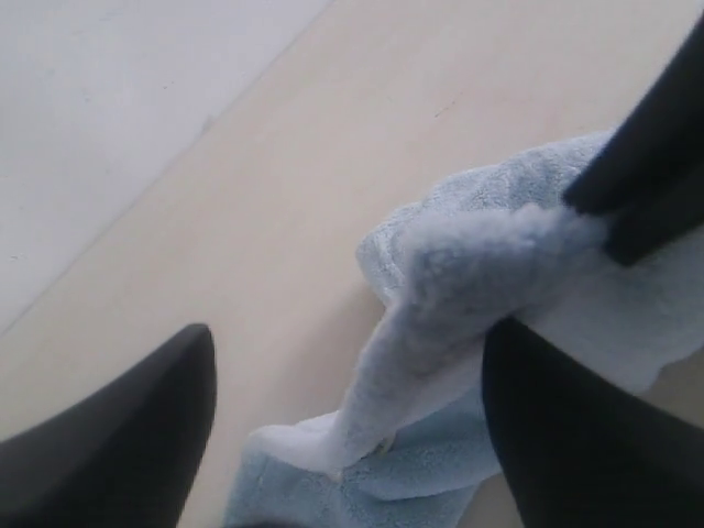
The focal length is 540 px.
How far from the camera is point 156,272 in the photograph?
1.601 feet

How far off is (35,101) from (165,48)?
0.406 ft

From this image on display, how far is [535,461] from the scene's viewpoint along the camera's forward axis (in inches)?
3.74

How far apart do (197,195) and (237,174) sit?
0.145 feet

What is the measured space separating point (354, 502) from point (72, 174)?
0.385 m

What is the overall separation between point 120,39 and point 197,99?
0.097 metres

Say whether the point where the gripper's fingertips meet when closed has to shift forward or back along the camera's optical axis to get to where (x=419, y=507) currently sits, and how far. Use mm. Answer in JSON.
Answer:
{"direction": "forward", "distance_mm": 169}

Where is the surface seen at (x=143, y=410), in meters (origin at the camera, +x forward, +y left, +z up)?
(0.081, 0.030, -0.025)

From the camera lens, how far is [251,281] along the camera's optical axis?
441 millimetres

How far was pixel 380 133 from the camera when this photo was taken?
482mm

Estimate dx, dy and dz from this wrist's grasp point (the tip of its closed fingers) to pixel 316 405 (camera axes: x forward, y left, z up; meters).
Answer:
(0.241, 0.024, -0.079)

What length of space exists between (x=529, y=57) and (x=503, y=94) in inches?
1.77

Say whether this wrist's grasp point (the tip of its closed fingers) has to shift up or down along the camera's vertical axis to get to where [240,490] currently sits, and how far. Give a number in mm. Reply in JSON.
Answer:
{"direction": "down", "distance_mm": 127}

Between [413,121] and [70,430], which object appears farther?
[413,121]

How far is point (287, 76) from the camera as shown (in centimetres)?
58.4

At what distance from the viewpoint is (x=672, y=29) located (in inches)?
16.93

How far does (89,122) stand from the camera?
49.1 centimetres

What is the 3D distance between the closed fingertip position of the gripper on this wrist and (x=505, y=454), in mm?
33

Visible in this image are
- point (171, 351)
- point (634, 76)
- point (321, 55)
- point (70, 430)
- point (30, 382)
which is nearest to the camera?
point (70, 430)

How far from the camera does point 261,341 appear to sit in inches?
15.95

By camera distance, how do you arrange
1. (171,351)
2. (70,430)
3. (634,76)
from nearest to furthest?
(70,430)
(171,351)
(634,76)

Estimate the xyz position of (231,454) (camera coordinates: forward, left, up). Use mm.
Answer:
(364, 79, -144)

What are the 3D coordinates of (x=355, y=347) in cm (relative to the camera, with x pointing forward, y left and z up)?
(37.5, -0.4, -7.5)

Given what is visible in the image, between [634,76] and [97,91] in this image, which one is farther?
[97,91]

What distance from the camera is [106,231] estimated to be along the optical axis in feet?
1.797

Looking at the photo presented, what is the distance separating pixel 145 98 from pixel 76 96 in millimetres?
63

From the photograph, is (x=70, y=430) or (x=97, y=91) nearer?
(x=70, y=430)
